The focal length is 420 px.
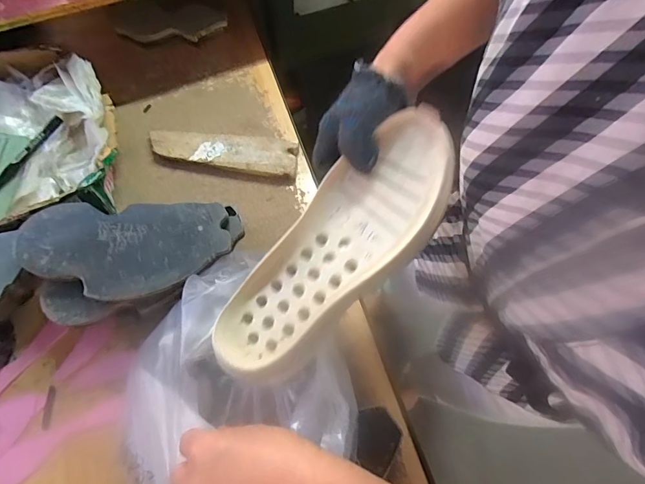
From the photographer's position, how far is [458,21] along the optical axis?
0.357 meters

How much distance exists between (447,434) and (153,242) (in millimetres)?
1041

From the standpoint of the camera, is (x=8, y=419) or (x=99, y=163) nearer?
(x=8, y=419)

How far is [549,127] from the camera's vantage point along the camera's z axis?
0.685 feet

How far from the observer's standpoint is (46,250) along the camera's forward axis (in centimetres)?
48.1

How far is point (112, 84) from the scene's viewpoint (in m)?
0.722

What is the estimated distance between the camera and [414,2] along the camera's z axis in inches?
59.74

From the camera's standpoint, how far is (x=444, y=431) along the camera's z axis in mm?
1195

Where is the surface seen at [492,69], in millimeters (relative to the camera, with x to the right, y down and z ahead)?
(93, -95, 232)

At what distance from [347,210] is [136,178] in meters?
0.428

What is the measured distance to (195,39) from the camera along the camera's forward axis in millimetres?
759

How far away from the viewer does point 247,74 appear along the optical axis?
0.751 metres

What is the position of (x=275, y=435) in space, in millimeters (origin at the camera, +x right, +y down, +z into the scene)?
(-31, 130, 285)

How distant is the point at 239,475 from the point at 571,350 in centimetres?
21.0

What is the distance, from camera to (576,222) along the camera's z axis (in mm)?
210

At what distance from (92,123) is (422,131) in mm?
498

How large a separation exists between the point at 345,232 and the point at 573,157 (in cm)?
19.4

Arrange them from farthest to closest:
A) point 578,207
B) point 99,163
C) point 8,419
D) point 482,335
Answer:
point 99,163 → point 8,419 → point 482,335 → point 578,207

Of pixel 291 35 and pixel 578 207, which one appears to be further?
pixel 291 35

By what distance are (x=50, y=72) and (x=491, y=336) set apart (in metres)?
0.750

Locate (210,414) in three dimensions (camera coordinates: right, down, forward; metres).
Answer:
(-0.107, 0.165, 0.404)

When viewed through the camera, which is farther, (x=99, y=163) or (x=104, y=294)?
(x=99, y=163)

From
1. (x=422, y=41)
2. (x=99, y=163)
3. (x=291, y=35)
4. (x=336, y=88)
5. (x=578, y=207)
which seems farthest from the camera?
(x=336, y=88)
